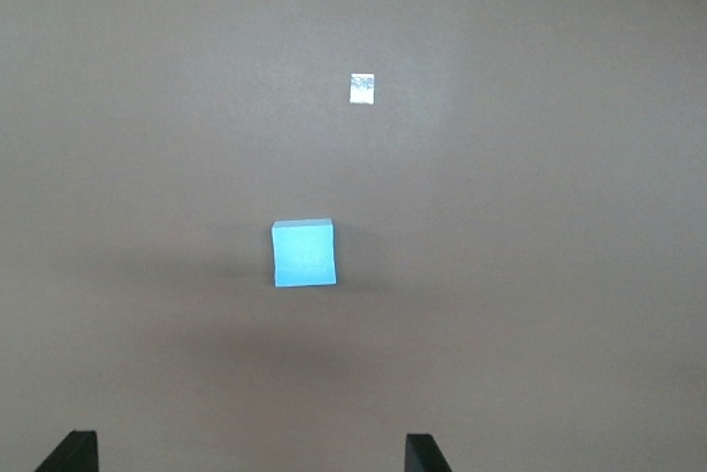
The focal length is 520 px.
The real-world width of the blue block is close to 6 centimeters.
The blue block lies at roughly 52 centimeters from the camera.
